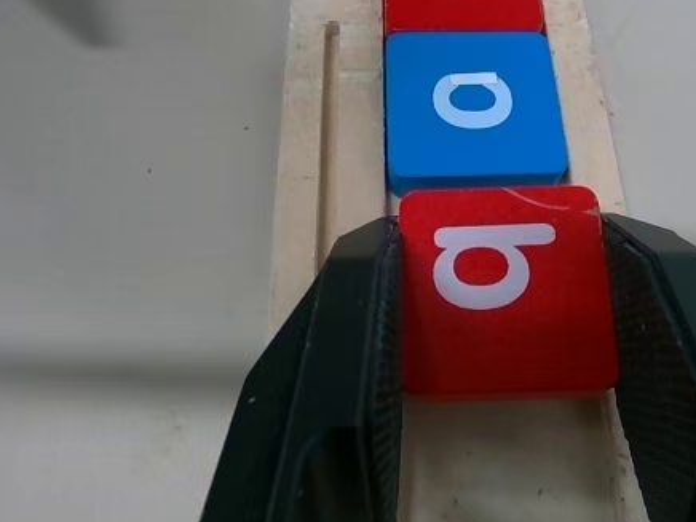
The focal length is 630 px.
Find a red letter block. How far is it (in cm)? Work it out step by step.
Pixel: (505, 313)
Endpoints: (504, 188), (510, 396)
Size in pixels = sqrt((510 - 504)^2 + (396 - 188)^2) = 208 px
Actual size: about 3.0 cm
Distance from the camera = focal length * actual size / size in pixels = 630 * 3.0 / 208 = 9.1 cm
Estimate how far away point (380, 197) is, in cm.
11.0
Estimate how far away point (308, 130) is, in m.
0.117
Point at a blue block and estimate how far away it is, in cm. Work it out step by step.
Pixel: (473, 102)
Endpoints: (387, 114), (559, 102)
Size in pixels = sqrt((559 - 387)^2 + (114 - 102)^2) = 172 px
Actual size: about 3.1 cm
Distance from the camera = focal length * actual size / size in pixels = 630 * 3.1 / 172 = 11.4 cm
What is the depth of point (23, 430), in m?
0.094
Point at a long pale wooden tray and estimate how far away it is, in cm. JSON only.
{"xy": [502, 478], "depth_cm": 9.2}
